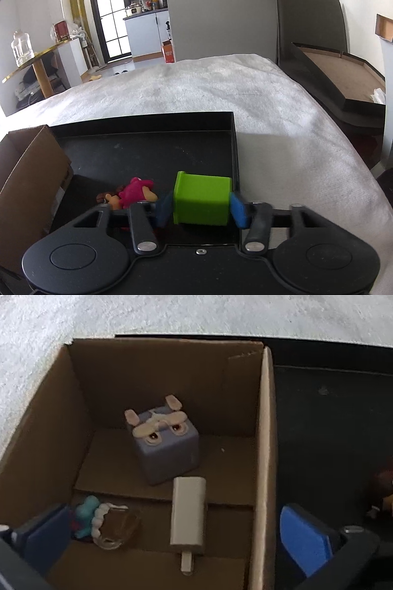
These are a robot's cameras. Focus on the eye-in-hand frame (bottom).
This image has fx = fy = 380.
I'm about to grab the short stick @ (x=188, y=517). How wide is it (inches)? Approximately 0.8 inches.
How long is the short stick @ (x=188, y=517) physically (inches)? Approximately 2.5 inches.
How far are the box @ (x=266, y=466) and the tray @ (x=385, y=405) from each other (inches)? Approximately 8.1 inches.
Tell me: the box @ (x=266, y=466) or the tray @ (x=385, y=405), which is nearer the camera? The box.
